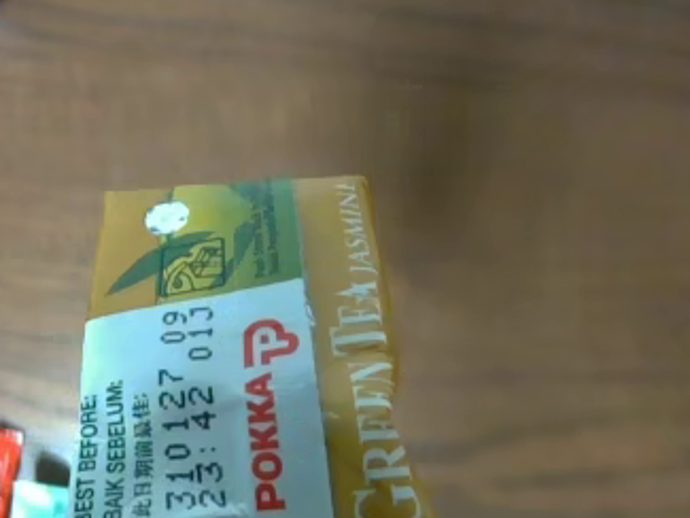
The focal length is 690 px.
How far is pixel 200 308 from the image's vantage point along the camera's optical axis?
0.277 feet

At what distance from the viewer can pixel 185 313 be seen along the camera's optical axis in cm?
8.4

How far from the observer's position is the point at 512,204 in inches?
13.03

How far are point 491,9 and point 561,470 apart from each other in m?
0.213

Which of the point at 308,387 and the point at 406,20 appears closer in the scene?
the point at 308,387

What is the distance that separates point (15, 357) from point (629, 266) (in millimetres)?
293

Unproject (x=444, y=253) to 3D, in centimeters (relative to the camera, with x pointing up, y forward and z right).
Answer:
(0.2, 33.0, 4.4)

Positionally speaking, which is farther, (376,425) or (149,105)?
(149,105)

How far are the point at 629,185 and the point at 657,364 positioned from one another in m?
0.081

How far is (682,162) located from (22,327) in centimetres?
31.6

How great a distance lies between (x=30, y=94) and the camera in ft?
1.052

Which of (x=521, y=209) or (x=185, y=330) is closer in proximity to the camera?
(x=185, y=330)

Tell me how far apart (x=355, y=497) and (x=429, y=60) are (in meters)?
0.286

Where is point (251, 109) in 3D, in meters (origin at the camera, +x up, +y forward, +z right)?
(0.070, 0.325, -0.045)

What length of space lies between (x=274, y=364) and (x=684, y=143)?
1.000ft

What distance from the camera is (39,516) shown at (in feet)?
1.004

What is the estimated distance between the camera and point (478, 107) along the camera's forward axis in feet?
1.082

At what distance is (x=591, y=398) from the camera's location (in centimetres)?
33.3

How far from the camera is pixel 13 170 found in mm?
321

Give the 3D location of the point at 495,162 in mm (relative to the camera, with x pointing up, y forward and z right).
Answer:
(43, 330, 66)

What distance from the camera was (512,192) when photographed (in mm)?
331
